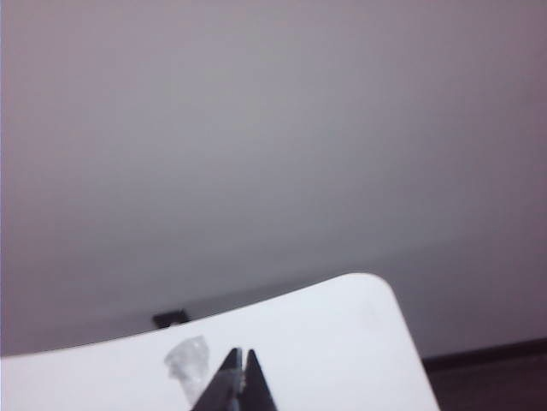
Of the point at (380, 299) and the point at (302, 244), which is a longer way from the camera?
Answer: The point at (302, 244).
What's the depth of the point at (273, 217) in this frame, in millimeters?
Answer: 827 mm.
Where along the depth axis is the table near (325, 335), counting from the camera, in millimeters?
Answer: 454 mm.
Taking depth into account, what's the distance between the point at (267, 128) and the table near (325, 335), in millimeters?
Answer: 405 mm.
What's nearer the camera in this picture, the point at (509, 375) or the point at (219, 304)?
Answer: The point at (219, 304).
What is the direct line distance between the point at (302, 244) and the point at (509, 375), in millimeters?
Answer: 771 mm.
how far away is the point at (267, 128) from the camera in this shot
Report lengths in millimeters.
Answer: 722 mm.
How far does the point at (219, 304) sit from the point at (149, 143), in millimeters?
Answer: 440 mm.
